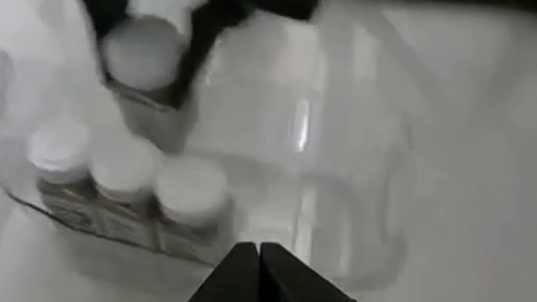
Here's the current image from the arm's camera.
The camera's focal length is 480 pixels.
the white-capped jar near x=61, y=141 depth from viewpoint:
32 centimetres
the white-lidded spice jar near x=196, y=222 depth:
29 centimetres
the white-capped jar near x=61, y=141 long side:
8 centimetres
